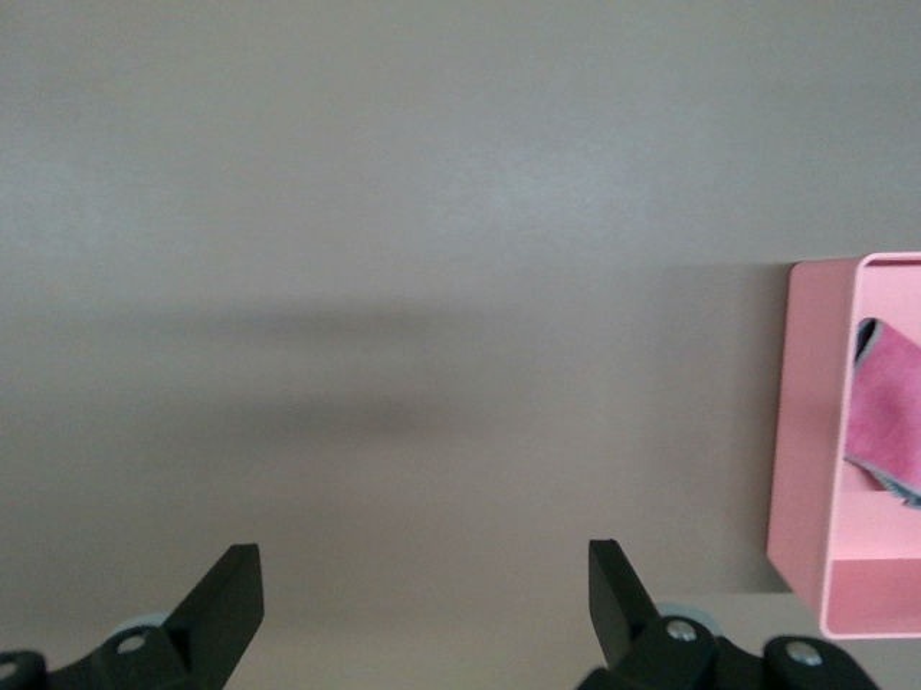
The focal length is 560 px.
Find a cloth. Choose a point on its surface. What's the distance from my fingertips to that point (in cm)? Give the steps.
Where the fingertips would meet: at (427, 549), depth ≈ 16.4 cm
Cloth: at (885, 424), depth ≈ 51.7 cm
Forward = object depth - fingertip depth = 51.7 - 16.4 = 35.3 cm
Right of the fingertips ≈ 40.6 cm
Down from the fingertips ≈ 1.3 cm
Distance = √(forward² + right² + down²) = √(35.3² + 40.6² + 1.3²) = 53.8 cm
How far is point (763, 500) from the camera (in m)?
0.546
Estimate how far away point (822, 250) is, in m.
0.503
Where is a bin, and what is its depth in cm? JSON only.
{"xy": [813, 430], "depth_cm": 47.3}
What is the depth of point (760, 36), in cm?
46.9
